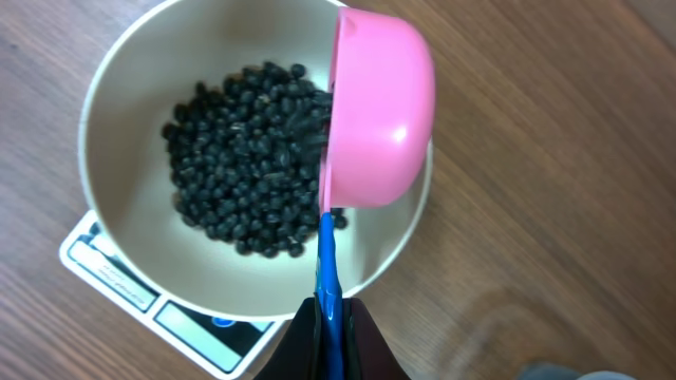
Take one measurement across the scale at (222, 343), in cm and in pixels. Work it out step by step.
Real size ≈ 15.4 cm
Edges: (64, 242), (258, 354)
Apparent size = √((258 − 64)² + (354 − 242)²) = 224 px
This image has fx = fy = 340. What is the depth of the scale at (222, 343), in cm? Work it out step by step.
Depth = focal length × real size / apparent size = 340 × 15.4 / 224 = 23.4 cm
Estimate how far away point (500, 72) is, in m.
0.300
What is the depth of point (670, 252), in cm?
31.7
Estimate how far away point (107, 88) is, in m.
0.161
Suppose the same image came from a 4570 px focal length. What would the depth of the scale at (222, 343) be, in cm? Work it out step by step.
Depth = focal length × real size / apparent size = 4570 × 15.4 / 224 = 314.2 cm
